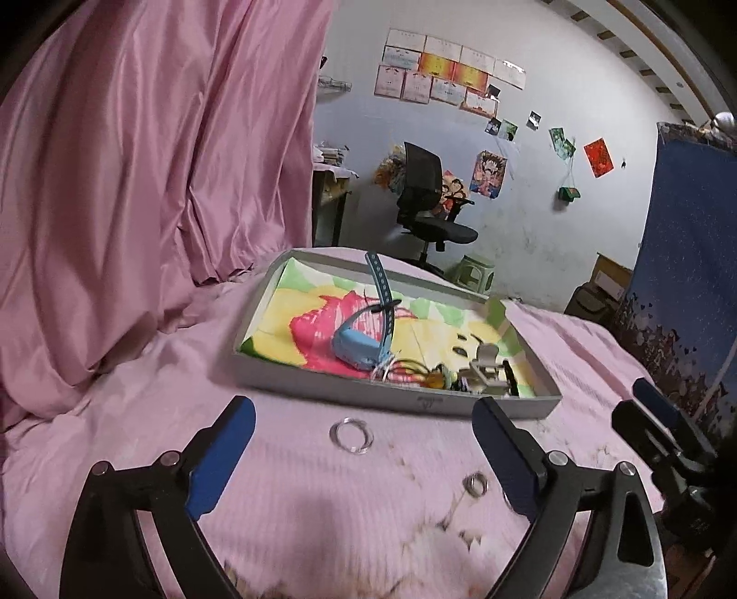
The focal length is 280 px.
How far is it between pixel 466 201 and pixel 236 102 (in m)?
1.83

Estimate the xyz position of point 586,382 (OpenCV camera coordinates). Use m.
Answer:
(0.390, 0.107, 0.376)

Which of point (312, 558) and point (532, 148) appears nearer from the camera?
point (312, 558)

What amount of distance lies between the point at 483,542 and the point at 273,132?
47.99 inches

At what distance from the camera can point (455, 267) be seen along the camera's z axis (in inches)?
94.65

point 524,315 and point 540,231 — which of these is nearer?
point 524,315

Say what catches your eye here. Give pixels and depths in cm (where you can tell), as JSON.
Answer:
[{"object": "clear ring", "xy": [350, 436]}, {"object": "green stool", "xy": [476, 273], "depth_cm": 219.3}, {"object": "pink satin curtain", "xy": [137, 184], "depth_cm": 28.0}, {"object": "black office chair", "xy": [428, 207]}, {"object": "small silver ring", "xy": [474, 484]}, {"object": "blue watch", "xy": [365, 345], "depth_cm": 29.8}]

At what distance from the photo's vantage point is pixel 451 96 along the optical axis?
1.75 m

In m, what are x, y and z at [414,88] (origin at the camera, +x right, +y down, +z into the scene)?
(0.430, -1.950, 1.753)

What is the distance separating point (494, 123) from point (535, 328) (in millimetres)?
2291

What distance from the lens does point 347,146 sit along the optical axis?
6.678 feet

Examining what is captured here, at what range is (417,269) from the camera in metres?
0.71

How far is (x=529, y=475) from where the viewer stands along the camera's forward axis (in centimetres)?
6.0

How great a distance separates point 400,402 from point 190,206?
0.81m

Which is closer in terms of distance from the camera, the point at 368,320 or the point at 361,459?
the point at 361,459

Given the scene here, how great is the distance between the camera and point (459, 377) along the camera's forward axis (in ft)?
1.00

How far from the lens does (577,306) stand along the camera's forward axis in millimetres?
1423

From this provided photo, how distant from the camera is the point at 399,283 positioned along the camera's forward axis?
0.48 m
